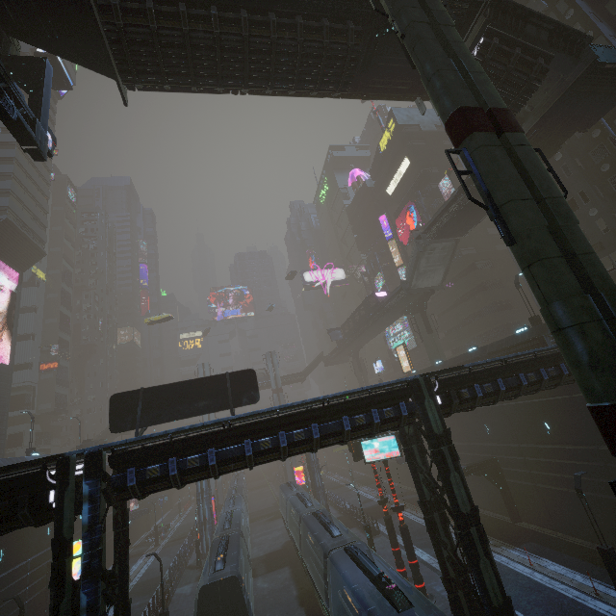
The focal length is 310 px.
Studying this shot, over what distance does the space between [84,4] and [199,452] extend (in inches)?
757

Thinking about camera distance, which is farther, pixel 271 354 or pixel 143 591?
pixel 271 354

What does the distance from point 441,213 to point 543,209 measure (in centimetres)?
2297

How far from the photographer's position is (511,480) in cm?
2567

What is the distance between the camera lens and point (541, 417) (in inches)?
886

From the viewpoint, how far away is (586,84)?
17.8 meters

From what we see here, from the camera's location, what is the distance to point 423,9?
12.0m

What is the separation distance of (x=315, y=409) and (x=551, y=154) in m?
27.4

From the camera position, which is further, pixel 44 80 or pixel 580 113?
pixel 580 113

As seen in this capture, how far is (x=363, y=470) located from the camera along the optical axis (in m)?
59.2

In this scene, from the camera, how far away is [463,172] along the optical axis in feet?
29.3

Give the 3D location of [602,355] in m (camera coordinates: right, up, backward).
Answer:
(6.59, -1.07, -6.91)

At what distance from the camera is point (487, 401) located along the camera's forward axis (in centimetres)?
1489

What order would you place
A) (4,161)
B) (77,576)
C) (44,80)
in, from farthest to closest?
(4,161) > (44,80) > (77,576)

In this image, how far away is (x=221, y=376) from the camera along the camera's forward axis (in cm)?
1789

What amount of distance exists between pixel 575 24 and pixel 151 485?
4298cm

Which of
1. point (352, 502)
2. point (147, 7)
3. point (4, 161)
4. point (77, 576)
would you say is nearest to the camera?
point (77, 576)

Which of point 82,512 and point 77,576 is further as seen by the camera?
point 77,576

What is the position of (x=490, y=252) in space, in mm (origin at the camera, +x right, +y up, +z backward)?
(24853, 7541, -41969)

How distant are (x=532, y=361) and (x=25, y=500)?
69.7 ft

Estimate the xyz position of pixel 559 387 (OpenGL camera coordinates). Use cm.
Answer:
(1693, -534, -2072)

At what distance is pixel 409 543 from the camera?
19.2 m

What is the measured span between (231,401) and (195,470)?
5308mm
